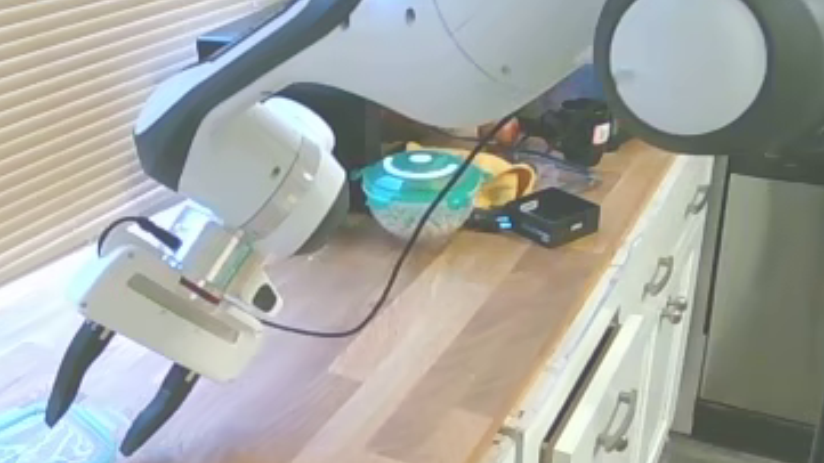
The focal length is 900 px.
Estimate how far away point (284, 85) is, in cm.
61.4
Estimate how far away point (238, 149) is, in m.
0.68
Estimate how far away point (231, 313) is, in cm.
83.4
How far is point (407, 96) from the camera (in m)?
0.57
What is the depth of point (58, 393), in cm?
78.4
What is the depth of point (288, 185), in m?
0.70
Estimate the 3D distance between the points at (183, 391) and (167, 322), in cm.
8.3
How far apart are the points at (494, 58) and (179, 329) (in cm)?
40.7
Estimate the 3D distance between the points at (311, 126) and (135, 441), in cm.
33.2
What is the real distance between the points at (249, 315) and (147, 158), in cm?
21.6
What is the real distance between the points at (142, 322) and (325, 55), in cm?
31.9
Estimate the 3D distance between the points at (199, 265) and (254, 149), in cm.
14.1
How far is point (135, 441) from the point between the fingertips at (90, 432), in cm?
4.4
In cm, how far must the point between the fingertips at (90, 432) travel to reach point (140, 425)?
4.8
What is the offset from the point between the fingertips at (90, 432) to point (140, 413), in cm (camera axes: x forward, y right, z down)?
3.3, 3.8, -1.1
